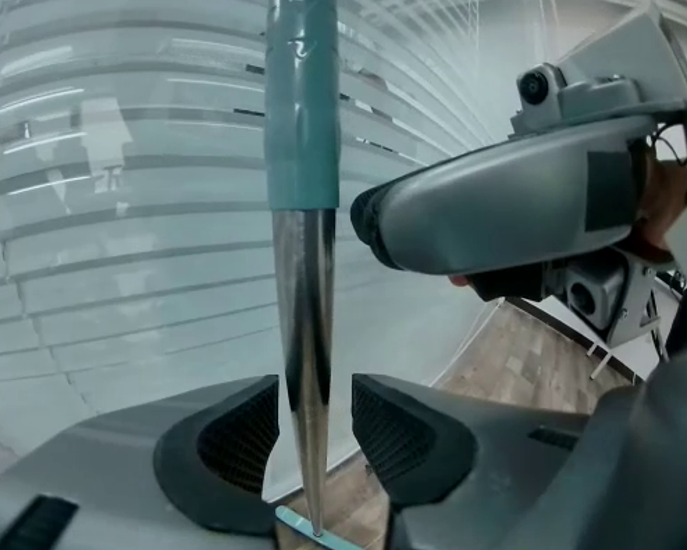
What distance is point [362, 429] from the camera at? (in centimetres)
around 10.2 cm
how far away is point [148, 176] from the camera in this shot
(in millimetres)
around 68 mm
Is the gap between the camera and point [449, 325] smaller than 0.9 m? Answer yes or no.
yes
